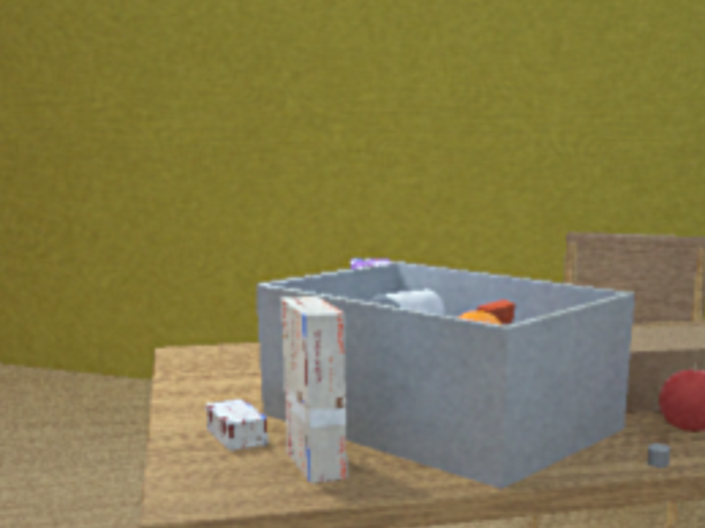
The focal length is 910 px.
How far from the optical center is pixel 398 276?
132.2 centimetres

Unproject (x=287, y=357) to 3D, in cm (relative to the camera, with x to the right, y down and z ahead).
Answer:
(-7.1, 10.5, 99.4)

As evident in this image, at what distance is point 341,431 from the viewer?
93.8 cm

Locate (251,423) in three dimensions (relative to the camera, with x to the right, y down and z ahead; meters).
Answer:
(-0.117, 0.186, 1.049)

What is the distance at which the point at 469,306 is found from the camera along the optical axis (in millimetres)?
1237

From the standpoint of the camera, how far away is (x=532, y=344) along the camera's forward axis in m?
0.922

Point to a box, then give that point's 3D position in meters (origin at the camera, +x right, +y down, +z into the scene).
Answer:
(314, 387), at (-0.038, 0.128, 0.922)

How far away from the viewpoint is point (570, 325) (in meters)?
0.972

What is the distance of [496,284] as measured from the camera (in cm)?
120.1

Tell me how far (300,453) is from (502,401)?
227 mm

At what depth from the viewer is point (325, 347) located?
92.0cm

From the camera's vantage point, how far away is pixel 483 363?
0.912 meters
